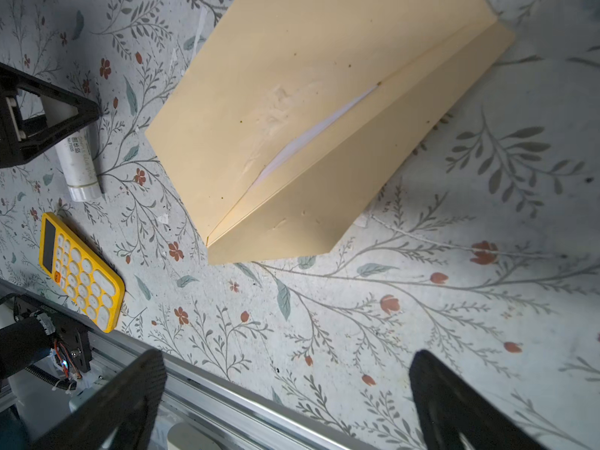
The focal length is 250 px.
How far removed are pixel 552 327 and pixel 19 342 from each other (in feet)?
1.837

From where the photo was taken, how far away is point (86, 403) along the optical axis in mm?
65

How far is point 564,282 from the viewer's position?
0.125 m

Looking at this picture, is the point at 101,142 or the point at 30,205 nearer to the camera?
the point at 101,142

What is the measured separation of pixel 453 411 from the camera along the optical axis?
0.078 metres

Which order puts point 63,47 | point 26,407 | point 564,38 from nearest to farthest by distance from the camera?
1. point 564,38
2. point 63,47
3. point 26,407

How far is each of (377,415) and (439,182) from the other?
15.4 centimetres

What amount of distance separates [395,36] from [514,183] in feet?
0.292

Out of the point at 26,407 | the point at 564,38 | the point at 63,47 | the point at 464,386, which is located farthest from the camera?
the point at 26,407

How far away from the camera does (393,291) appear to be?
15.8 centimetres

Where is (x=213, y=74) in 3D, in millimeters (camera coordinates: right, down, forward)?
(-62, -100, 174)

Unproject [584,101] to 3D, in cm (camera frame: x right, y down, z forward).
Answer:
(11.8, -4.8, 11.0)

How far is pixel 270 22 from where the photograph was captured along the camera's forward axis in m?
0.151

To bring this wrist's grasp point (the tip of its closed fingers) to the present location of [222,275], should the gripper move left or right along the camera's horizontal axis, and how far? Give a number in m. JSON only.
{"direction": "left", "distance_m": 0.061}

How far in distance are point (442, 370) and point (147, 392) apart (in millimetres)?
96

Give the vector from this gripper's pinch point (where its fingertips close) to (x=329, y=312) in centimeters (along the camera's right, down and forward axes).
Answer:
(2.6, 0.9, 8.5)

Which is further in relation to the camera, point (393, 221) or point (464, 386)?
point (393, 221)

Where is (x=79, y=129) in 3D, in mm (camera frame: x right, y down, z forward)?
(-198, -81, 215)

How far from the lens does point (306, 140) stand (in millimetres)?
158

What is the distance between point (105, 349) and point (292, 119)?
0.380m

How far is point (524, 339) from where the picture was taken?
13.7 cm

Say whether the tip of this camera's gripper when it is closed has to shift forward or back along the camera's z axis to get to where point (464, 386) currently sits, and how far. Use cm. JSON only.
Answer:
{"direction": "back", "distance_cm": 1.9}

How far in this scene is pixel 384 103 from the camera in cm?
13.8

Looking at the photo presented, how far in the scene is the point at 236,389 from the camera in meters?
0.237

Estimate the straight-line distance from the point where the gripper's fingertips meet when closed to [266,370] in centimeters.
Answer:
14.0

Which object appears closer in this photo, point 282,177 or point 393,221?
point 393,221

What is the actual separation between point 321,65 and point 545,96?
10.5 centimetres
